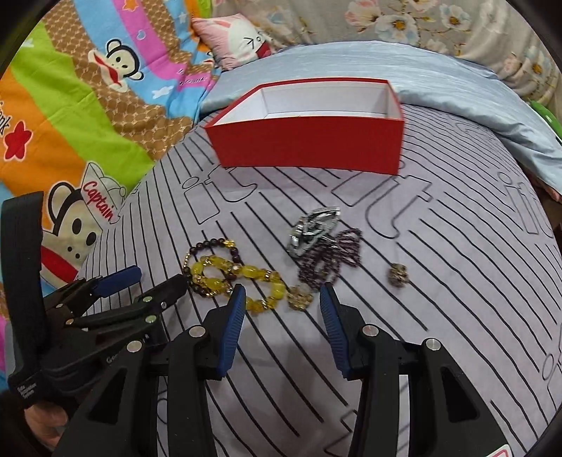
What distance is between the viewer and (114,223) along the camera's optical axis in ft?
0.914

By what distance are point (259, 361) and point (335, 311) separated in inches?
3.03

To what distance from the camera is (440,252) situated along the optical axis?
0.480ft

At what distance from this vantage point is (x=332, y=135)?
19.6 cm

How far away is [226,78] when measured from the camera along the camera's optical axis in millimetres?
594

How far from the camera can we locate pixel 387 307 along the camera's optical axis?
0.136 meters

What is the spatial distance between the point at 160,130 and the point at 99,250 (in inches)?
13.34

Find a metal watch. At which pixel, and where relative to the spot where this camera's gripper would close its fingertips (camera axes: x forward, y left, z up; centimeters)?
[314, 225], offset (5.3, -2.6, 4.6)

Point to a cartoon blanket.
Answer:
[70,116]

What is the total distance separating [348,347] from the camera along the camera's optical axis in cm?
7.1

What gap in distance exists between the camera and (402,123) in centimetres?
15.8

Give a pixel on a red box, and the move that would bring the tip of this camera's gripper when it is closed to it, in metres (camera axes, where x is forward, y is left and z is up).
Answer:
(309, 144), offset (0.084, -0.027, 0.133)

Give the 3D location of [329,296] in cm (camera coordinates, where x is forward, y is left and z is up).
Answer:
(10.5, -2.4, -3.0)

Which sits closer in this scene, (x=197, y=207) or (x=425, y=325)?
(x=425, y=325)

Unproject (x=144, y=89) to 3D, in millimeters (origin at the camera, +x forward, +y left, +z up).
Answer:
(401, 377, 401)

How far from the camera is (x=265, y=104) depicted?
1.171ft

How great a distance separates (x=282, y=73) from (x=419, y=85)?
34.7 centimetres

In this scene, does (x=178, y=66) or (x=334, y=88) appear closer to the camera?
(x=334, y=88)

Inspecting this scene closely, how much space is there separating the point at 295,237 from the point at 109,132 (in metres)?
0.455

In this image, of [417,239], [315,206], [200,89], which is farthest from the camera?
[200,89]
